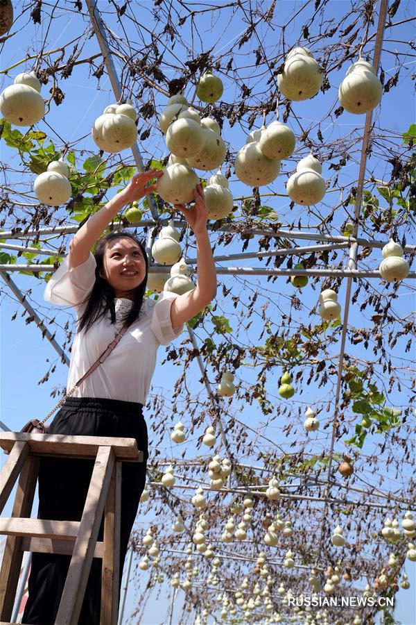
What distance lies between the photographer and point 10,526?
5.66ft

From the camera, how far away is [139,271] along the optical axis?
238 centimetres

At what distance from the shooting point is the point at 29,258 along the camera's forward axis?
15.5 feet

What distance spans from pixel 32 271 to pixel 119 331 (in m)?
2.10

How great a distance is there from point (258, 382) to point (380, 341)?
143 cm

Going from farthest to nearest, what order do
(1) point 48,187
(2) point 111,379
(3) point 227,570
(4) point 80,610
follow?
1. (3) point 227,570
2. (1) point 48,187
3. (2) point 111,379
4. (4) point 80,610

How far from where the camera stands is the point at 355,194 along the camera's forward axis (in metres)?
3.81

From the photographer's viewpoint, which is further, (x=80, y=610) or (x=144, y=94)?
(x=144, y=94)

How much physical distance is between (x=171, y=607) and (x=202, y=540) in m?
6.82

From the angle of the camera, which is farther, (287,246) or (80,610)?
(287,246)

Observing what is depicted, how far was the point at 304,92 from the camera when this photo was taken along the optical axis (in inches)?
81.4

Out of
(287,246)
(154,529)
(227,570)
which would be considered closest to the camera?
(287,246)

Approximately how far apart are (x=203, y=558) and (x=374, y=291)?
10717mm

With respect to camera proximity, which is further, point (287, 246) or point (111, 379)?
point (287, 246)

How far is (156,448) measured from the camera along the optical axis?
7.88 meters

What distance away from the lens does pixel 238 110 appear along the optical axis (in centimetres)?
301

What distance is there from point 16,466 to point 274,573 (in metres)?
13.6

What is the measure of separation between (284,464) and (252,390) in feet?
8.31

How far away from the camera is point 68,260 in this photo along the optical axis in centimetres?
226

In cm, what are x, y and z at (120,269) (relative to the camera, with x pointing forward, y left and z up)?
(237, 33, 16)

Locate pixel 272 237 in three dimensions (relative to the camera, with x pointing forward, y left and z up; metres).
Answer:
(4.02, -0.42, 0.48)

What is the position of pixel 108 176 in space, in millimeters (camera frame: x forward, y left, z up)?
(3672, 583, 794)

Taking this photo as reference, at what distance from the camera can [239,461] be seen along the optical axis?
8.20m
